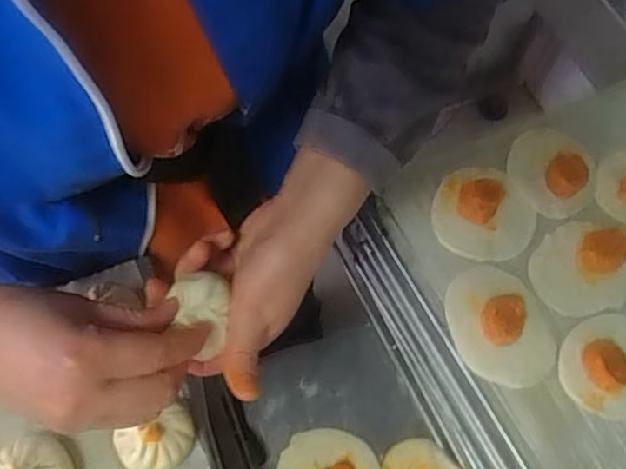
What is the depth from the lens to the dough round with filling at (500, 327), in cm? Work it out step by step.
Edges: (468, 269), (530, 387)
Actual span parallel to the image plane ~ 11.5 cm
Span in the image = sqrt((530 - 468)**2 + (387 - 269)**2) = 133 px
Focal length ~ 620 px
Depth = focal length * actual span / span in the image = 620 * 11.5 / 133 = 53.6 cm
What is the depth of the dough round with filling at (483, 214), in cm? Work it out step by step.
Edges: (430, 214), (537, 214)
Actual span parallel to the image plane ~ 9.9 cm
Span in the image = 537 - 430 = 107 px
Depth = focal length * actual span / span in the image = 620 * 9.9 / 107 = 57.4 cm
